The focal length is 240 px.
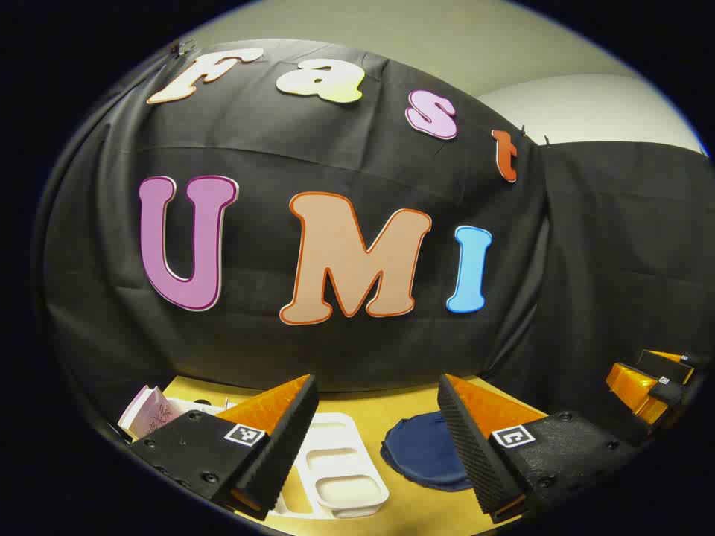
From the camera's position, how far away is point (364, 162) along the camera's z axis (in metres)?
0.464

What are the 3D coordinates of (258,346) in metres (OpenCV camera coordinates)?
(-0.241, 0.208, 0.505)

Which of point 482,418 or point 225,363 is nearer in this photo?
point 482,418

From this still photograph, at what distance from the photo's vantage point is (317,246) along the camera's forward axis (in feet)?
1.553

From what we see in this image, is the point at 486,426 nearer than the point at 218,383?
Yes

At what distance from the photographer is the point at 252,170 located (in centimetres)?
40.1

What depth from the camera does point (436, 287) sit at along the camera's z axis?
1.991 feet

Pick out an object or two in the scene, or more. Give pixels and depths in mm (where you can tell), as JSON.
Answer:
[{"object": "schoolbag", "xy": [426, 450], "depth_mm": 359}, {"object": "white bookshelf", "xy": [344, 470]}, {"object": "pink book", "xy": [149, 411]}, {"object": "yellow table", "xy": [366, 410], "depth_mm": 575}]

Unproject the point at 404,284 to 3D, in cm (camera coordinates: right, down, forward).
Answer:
(11.2, 4.6, 56.4)

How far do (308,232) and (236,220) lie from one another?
0.494ft

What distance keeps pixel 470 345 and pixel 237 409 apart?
77.8 cm

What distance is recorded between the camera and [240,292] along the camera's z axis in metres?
0.457

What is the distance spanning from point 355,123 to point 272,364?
678 millimetres

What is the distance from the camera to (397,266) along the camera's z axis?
0.544 metres

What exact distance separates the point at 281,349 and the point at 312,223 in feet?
1.114

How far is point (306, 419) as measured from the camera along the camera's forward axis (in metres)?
0.105

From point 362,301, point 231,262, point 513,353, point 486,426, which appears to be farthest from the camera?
point 513,353

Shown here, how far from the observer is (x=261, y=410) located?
89 mm
